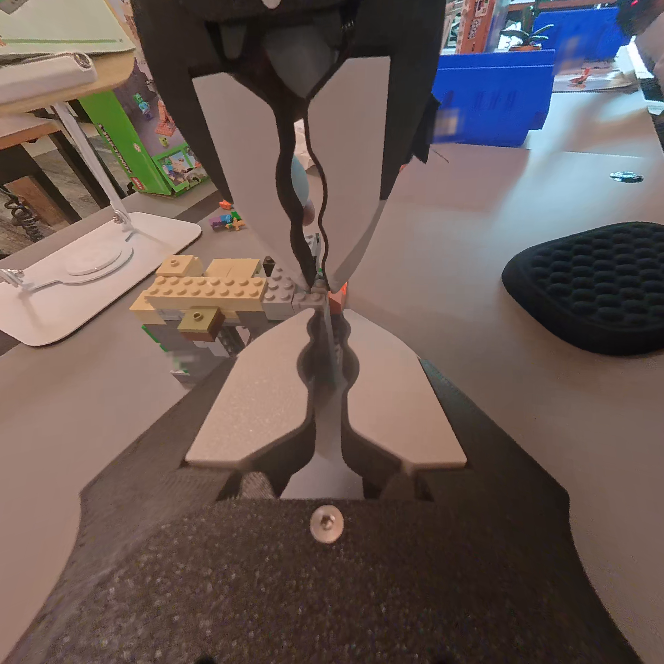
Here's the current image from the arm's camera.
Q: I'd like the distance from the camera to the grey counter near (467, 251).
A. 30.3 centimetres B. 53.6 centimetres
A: A. 30.3 centimetres
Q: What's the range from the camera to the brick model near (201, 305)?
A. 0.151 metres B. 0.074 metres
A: A. 0.151 metres
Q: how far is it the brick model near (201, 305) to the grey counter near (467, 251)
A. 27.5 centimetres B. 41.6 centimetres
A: A. 27.5 centimetres
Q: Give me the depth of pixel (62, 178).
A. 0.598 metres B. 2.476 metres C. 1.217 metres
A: B. 2.476 metres
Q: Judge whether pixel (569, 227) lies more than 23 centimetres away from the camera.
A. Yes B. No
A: A. Yes
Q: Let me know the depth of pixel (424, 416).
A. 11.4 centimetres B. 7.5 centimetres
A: B. 7.5 centimetres
